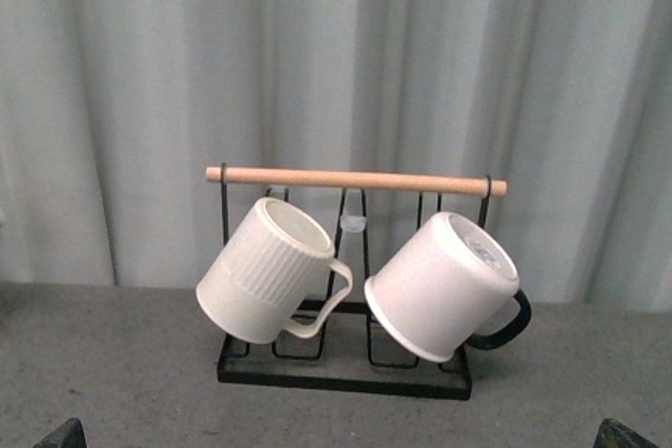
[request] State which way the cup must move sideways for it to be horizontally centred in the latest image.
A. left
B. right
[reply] A
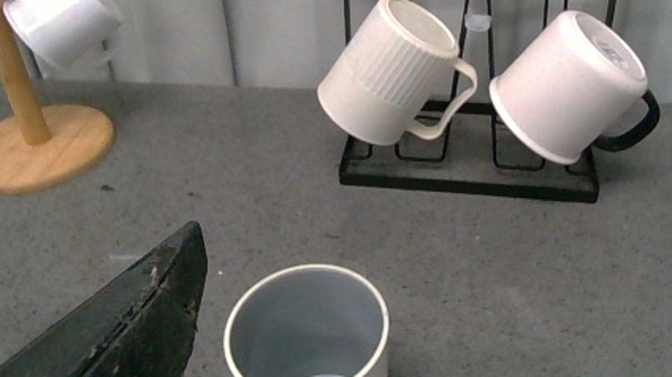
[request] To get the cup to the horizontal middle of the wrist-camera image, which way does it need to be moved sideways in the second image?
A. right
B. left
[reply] B
